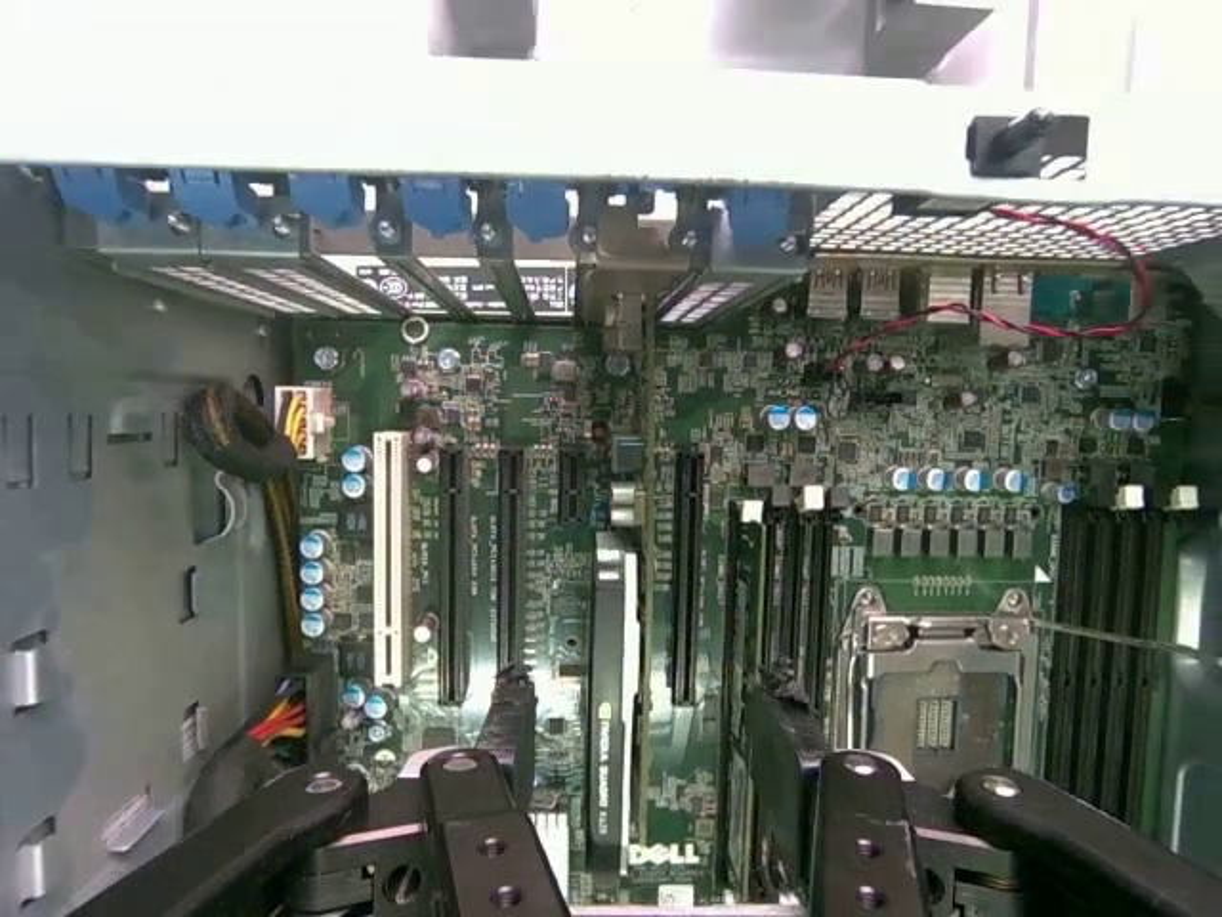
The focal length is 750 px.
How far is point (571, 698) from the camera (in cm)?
27.1
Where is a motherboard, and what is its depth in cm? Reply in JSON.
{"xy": [676, 524], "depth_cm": 26.6}
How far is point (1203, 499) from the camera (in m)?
0.27
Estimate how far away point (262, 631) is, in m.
0.25
